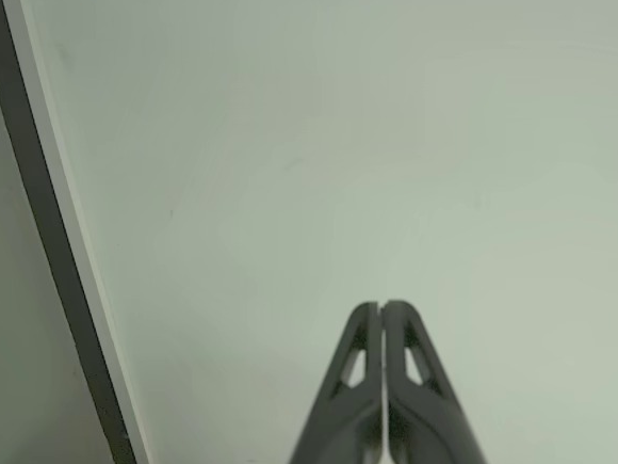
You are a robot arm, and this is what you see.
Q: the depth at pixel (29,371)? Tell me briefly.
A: The depth is 746 mm.
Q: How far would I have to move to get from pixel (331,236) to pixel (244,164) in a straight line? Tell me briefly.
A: 147 mm or so.
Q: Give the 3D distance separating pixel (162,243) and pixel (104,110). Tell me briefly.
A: approx 186 mm
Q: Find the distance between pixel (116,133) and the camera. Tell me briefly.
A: About 702 mm from the camera.
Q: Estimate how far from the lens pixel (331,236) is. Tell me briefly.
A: 716 mm or so.
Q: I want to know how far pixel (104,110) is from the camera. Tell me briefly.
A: It's roughly 691 mm from the lens.
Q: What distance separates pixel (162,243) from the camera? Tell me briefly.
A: 757 mm, roughly.
